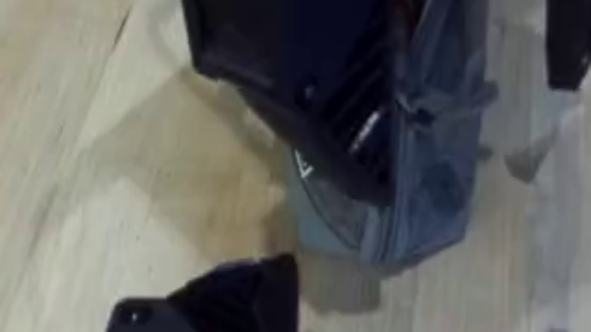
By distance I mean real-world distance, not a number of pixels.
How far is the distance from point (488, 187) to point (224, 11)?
20.0cm

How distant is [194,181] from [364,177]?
0.562 ft

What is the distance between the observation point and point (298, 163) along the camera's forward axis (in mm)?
289

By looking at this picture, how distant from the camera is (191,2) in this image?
0.508 feet

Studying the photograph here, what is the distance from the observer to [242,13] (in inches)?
5.75

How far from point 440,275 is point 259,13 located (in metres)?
0.186

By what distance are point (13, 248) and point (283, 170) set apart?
136 mm

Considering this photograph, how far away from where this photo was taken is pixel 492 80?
34.5cm

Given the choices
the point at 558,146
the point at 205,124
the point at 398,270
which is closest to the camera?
the point at 398,270

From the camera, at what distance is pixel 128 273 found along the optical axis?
0.311m

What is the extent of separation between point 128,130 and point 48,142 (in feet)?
0.139

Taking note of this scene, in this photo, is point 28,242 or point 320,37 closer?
point 320,37

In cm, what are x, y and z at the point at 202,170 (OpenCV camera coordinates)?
(-4.6, 0.3, 33.6)

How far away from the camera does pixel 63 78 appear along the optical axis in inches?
14.84

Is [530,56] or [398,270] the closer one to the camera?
[398,270]

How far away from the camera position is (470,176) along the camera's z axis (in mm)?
279

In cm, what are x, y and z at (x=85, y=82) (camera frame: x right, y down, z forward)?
(-11.5, -4.5, 37.4)

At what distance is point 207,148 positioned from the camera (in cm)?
34.3

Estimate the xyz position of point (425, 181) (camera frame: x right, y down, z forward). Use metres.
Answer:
(0.050, 0.006, 0.259)

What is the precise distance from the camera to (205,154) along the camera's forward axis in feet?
1.118

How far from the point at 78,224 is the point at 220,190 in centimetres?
7.1

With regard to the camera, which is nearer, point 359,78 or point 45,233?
point 359,78

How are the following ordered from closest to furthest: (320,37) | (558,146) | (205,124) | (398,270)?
1. (320,37)
2. (398,270)
3. (558,146)
4. (205,124)
